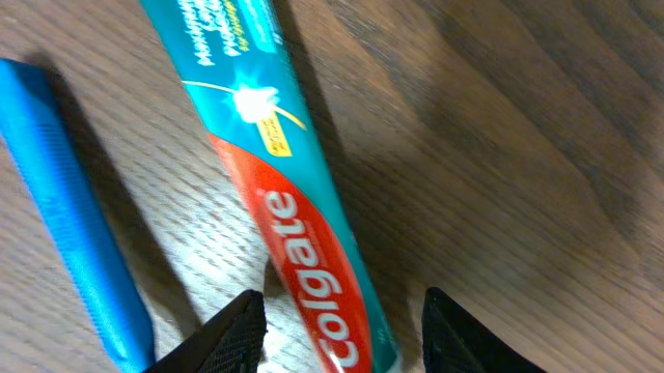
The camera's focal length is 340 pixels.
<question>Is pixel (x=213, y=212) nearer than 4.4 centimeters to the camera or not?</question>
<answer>no</answer>
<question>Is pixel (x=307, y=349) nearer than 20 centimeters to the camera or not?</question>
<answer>yes</answer>
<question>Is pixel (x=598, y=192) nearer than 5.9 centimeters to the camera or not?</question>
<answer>no</answer>
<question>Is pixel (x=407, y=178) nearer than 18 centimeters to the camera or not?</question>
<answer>yes</answer>
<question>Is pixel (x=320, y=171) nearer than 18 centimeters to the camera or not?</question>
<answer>yes</answer>
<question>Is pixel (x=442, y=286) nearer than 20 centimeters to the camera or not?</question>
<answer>yes</answer>
